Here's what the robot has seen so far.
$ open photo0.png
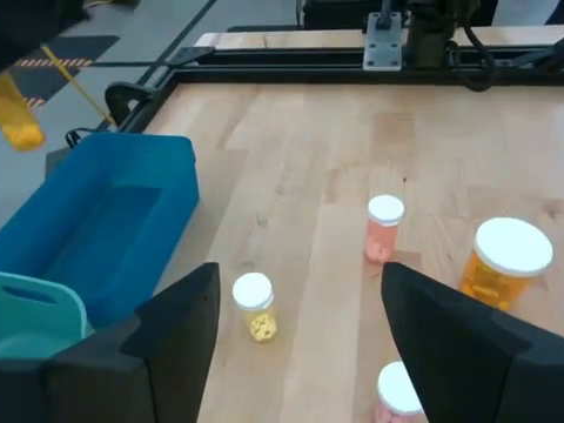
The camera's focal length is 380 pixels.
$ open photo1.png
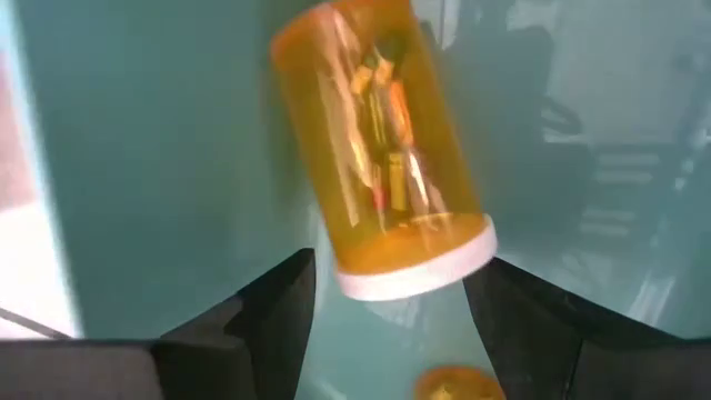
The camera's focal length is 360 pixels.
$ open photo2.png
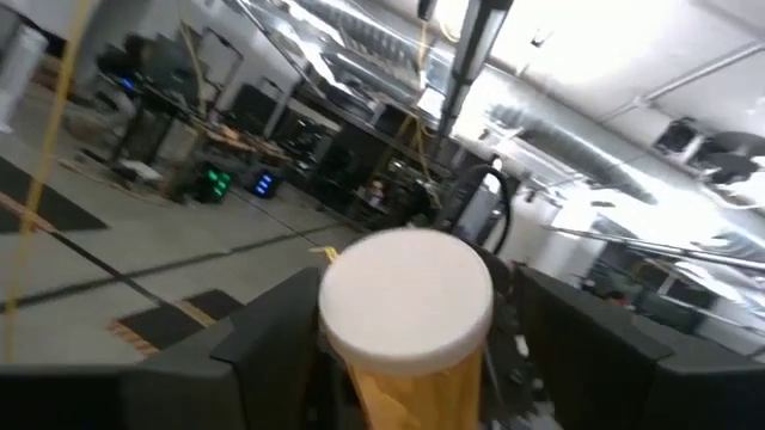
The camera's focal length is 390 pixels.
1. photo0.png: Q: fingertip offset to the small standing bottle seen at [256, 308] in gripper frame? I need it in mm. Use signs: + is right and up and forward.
-18, -86, 116
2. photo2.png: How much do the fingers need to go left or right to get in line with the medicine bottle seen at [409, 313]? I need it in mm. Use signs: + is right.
-5
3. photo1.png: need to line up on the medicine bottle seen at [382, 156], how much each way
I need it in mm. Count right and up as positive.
-4, 36
